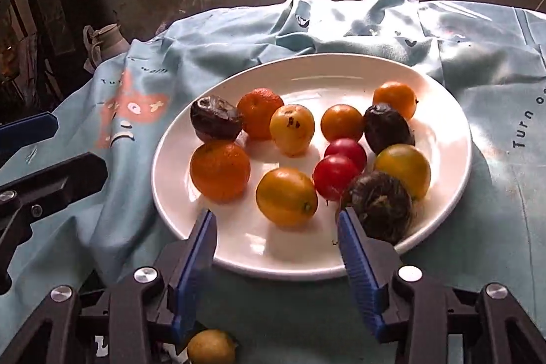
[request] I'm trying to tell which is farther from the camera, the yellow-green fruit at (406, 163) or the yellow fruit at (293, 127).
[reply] From the camera's viewpoint, the farther of the yellow-green fruit at (406, 163) and the yellow fruit at (293, 127) is the yellow fruit.
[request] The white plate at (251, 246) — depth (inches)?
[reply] The camera's distance to the white plate at (251, 246) comes out to 7.4 inches.
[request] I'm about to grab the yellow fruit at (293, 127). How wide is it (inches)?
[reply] Edge to edge, the yellow fruit at (293, 127) spans 1.4 inches.
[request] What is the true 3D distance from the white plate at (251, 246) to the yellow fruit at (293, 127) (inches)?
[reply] distance from the white plate at (251, 246) to the yellow fruit at (293, 127) is roughly 3.7 inches
